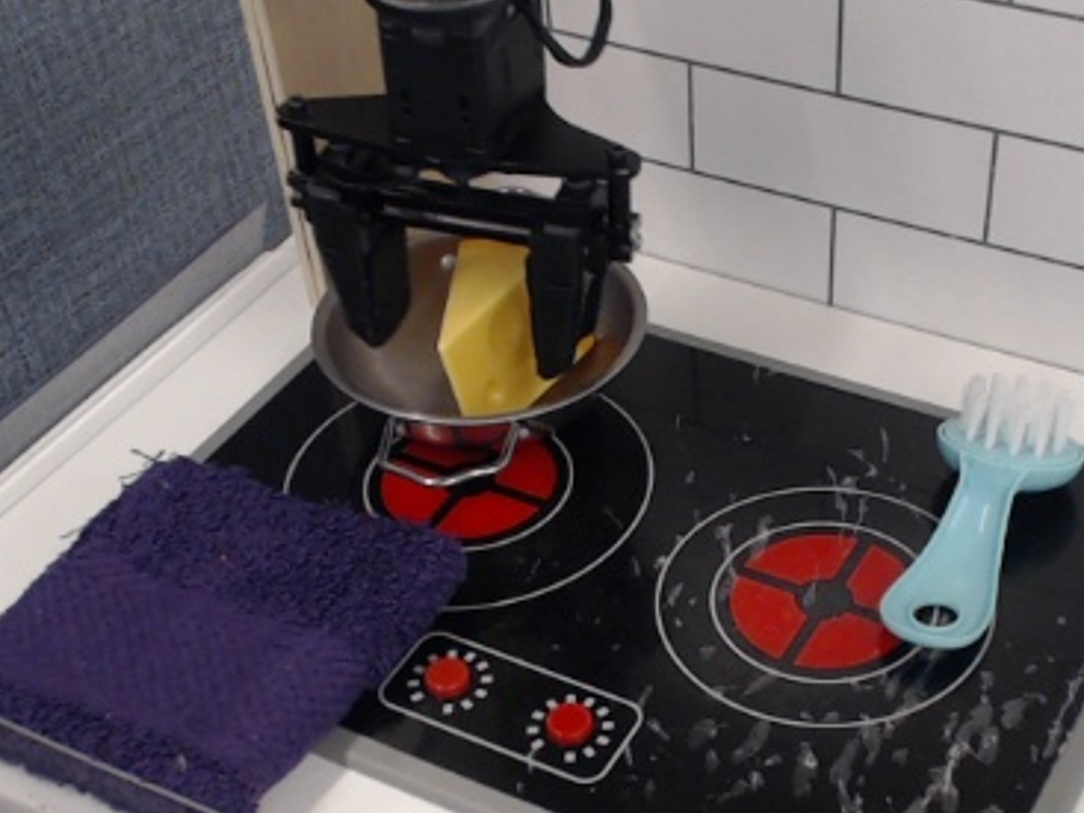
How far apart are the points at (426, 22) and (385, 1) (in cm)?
1.1
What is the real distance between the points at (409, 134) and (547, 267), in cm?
5.0
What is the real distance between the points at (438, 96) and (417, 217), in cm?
4.4
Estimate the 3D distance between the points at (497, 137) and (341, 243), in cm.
5.8
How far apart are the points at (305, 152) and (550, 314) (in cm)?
8.2
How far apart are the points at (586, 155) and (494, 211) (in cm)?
3.2
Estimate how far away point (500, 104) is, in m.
0.474
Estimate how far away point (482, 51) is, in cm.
45.5
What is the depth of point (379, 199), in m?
0.500
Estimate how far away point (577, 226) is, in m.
0.479
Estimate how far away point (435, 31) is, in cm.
45.2
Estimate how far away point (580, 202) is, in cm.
48.2
